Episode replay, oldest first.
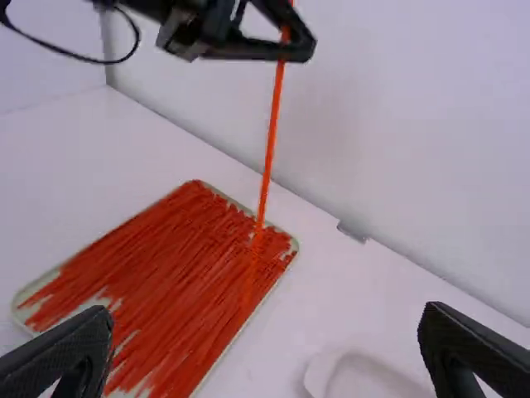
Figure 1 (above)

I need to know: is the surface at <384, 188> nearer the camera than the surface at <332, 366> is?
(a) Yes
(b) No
b

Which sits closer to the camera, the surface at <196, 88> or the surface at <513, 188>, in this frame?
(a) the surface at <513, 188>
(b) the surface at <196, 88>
a

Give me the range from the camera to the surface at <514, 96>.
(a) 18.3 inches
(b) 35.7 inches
a

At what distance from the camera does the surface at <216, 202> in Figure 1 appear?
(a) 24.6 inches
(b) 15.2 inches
a

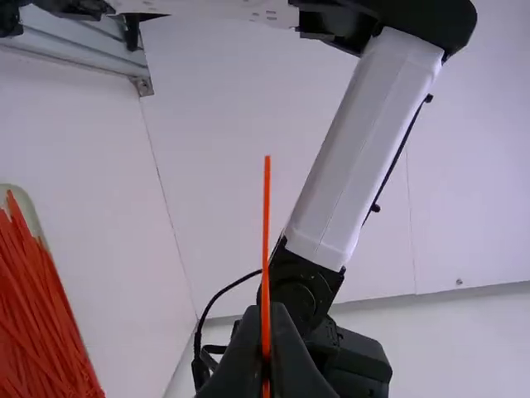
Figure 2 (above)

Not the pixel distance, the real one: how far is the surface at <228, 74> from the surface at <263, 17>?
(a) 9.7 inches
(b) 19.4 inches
b

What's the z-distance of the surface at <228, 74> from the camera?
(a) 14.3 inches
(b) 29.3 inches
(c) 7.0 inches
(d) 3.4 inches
b

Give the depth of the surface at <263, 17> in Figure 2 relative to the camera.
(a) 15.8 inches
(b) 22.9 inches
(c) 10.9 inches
c

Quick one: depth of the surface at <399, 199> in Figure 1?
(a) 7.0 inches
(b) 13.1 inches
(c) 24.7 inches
c

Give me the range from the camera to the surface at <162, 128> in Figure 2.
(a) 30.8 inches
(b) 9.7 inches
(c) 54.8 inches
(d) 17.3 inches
a

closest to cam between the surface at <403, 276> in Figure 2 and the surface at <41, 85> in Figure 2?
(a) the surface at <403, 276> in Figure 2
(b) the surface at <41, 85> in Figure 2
b

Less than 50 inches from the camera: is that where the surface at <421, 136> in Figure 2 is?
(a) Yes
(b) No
a

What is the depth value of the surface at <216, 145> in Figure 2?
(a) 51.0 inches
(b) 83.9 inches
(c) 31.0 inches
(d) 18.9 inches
c

